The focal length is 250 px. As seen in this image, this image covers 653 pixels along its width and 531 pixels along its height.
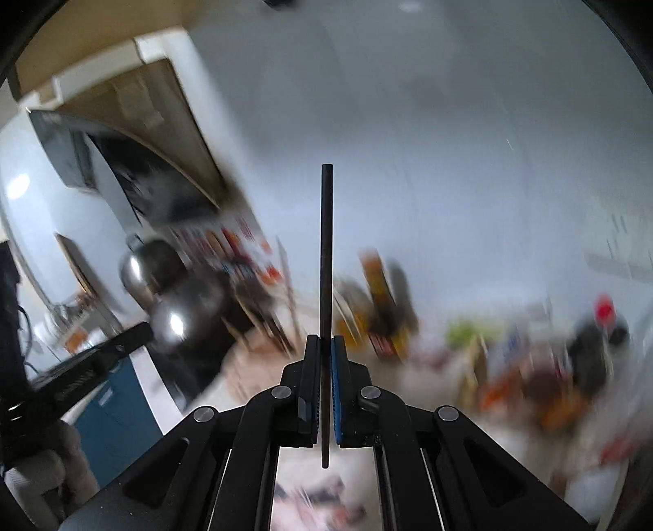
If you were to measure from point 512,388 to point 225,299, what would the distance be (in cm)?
74.9

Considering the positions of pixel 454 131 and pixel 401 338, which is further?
pixel 401 338

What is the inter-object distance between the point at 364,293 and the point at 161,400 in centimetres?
74.4

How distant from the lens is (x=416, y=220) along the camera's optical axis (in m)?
0.369

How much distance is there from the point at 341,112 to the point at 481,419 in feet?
1.772

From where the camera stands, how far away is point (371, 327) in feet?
1.650

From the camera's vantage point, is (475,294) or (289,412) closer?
(289,412)

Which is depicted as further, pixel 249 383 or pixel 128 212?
pixel 128 212

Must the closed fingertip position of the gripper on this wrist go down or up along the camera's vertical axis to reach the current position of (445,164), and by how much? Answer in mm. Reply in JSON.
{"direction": "up", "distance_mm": 185}

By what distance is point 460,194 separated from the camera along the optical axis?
297 millimetres

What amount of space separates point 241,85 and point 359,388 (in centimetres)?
51.6

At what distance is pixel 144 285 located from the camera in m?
0.854

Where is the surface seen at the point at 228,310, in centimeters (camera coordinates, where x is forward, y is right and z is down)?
(72.5, -29.4, 10.1)

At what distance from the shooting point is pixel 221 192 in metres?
0.597

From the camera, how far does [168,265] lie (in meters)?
0.933

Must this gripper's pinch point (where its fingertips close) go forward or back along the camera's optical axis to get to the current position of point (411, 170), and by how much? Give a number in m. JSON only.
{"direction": "forward", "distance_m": 0.190}

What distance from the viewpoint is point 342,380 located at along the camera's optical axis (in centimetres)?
8.7

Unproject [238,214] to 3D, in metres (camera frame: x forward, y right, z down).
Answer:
(0.666, -0.245, -0.178)

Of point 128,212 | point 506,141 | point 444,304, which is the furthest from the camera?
point 128,212

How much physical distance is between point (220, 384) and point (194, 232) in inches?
26.70

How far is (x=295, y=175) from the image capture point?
450 millimetres

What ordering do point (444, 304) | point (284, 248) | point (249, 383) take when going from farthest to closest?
1. point (284, 248)
2. point (444, 304)
3. point (249, 383)

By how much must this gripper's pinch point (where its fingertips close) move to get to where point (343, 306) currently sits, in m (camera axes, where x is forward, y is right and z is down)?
(0.380, 0.037, 0.024)

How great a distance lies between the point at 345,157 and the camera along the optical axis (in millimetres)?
365

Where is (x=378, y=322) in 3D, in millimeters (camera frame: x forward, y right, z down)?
(478, 106, 89)

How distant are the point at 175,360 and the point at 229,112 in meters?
0.822

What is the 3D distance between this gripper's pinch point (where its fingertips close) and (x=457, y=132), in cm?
29.4
